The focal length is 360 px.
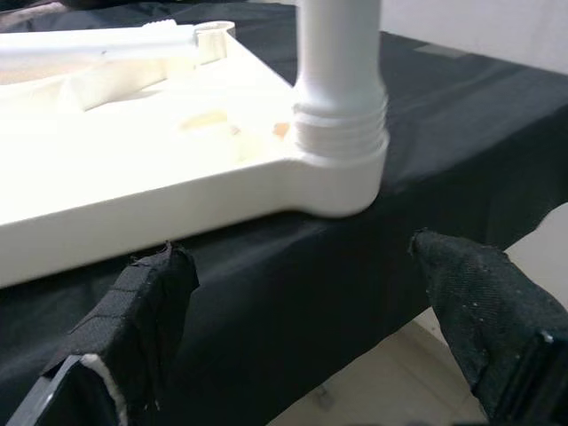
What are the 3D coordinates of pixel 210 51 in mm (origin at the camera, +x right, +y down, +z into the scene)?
(-75, -164, 364)

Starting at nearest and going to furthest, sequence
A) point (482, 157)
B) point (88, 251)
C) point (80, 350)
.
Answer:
point (80, 350) < point (88, 251) < point (482, 157)

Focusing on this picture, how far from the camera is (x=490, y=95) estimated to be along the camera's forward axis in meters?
0.314

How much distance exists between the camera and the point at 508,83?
335mm

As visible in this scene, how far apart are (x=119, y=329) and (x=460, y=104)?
12.46 inches

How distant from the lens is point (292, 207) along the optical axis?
203mm

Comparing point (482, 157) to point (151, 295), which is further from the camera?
point (482, 157)

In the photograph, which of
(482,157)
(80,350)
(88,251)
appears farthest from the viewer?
(482,157)

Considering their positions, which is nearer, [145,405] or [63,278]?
[145,405]

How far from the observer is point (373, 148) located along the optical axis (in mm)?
187

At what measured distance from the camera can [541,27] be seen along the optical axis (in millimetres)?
457

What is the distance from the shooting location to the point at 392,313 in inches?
10.02

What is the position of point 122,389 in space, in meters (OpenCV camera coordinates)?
(-0.029, 0.032, 0.064)

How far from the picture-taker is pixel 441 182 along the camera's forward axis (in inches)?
9.14

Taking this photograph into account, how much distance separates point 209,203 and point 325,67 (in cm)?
8.7

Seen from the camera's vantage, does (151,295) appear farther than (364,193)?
No

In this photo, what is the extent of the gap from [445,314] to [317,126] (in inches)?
4.54

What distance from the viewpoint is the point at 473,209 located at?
264 millimetres

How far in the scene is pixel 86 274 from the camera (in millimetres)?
178

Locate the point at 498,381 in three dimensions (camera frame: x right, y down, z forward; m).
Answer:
(0.040, 0.032, 0.067)

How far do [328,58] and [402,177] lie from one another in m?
0.090

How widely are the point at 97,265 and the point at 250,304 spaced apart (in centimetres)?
8.0

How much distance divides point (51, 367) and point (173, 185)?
121 mm
